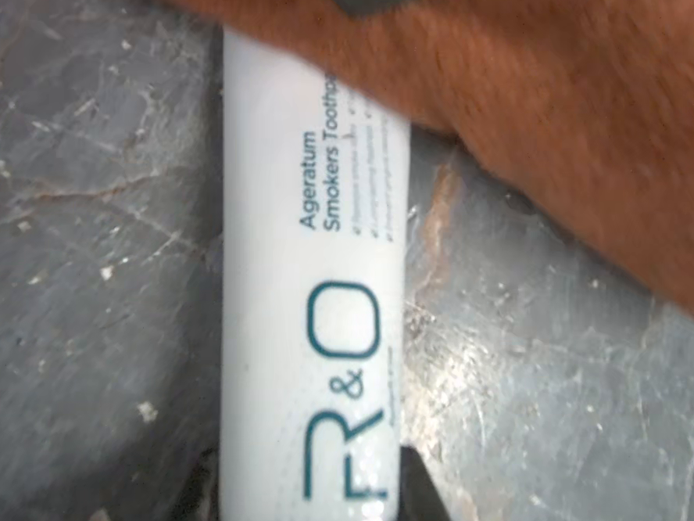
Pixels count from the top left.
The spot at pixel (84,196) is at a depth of 9.9 centimetres.
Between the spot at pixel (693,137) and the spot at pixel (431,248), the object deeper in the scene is the spot at pixel (431,248).
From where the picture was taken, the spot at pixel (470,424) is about 12.2 centimetres away.
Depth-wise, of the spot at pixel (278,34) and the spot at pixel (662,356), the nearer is the spot at pixel (278,34).
